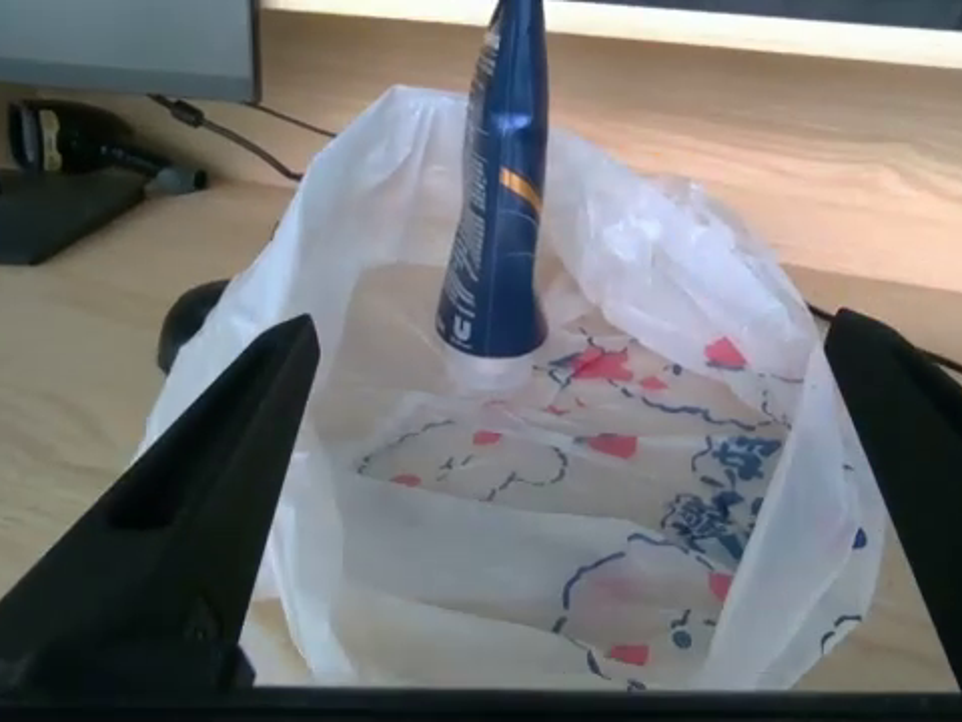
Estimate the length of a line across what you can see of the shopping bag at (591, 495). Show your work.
True size ≈ 23.6 cm
Opposite edges: (259, 255), (818, 659)
Size in the image = √((818 − 259)² + (659 − 255)²) = 690 px
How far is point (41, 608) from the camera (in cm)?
6.3
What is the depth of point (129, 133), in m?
0.61
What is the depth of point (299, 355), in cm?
11.1
